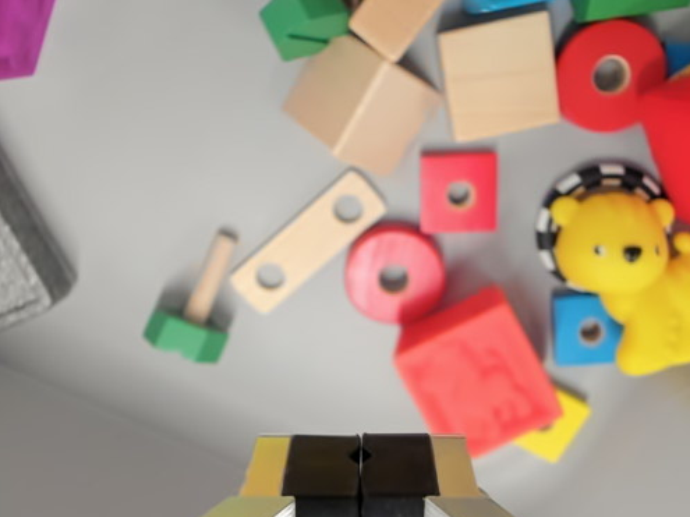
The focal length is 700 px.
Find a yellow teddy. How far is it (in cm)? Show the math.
Position in the image: (673, 308)
Endpoints: (638, 198), (651, 372)
Span in pixels = √((651 − 638)² + (372 − 198)²) = 174 px
True span ≈ 7.6 cm
Distance = focal length × true span / span in pixels = 700 × 7.6 / 174 = 30.6 cm
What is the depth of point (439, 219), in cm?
32.3
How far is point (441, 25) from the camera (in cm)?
30.7
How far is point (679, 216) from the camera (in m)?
0.32
